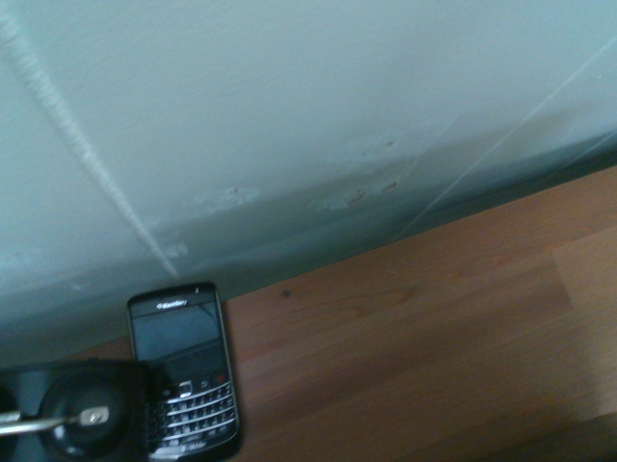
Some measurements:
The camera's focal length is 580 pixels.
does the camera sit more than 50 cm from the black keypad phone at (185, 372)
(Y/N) N
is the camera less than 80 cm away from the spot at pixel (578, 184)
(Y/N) Y
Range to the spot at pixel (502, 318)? 41.4 cm
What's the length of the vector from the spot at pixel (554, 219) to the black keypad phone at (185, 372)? 28.6 cm
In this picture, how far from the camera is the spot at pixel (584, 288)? 42.7 cm
